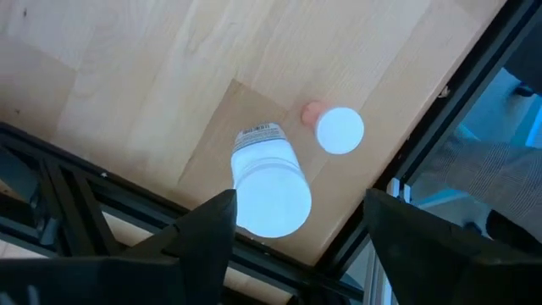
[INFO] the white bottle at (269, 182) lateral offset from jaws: left: 0.012 m
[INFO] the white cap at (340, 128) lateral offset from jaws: right: 0.025 m
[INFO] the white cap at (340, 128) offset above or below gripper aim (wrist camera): up: 0.018 m
